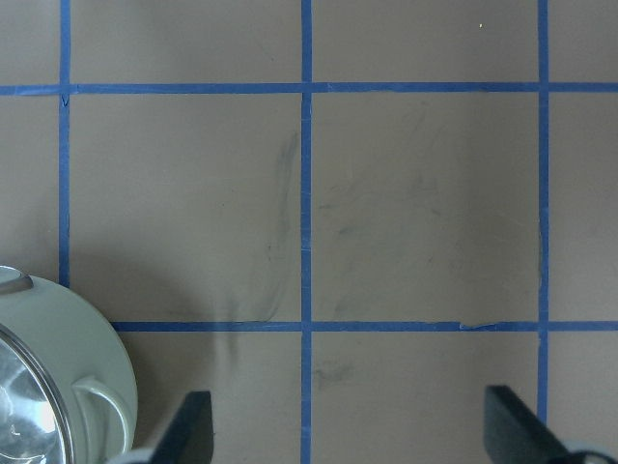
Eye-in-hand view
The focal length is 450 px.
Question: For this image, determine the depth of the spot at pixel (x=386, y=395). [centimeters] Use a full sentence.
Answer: Seen from the camera, the spot at pixel (x=386, y=395) lies at a depth of 44.7 centimeters.

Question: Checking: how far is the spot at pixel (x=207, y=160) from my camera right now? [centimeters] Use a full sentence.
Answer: The camera is separated from the spot at pixel (x=207, y=160) by 44.4 centimeters.

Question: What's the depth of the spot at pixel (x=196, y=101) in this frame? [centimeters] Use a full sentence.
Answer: In camera coordinates, the spot at pixel (x=196, y=101) has a depth of 44.3 centimeters.

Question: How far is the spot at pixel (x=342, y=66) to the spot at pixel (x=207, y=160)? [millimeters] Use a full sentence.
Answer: A string stretched from the spot at pixel (x=342, y=66) to the spot at pixel (x=207, y=160) would measure 163 millimeters.

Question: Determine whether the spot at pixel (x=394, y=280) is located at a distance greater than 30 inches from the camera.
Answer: no

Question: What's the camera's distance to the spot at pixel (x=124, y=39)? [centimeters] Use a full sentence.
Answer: From where the picture was taken, the spot at pixel (x=124, y=39) is about 44.2 centimeters away.

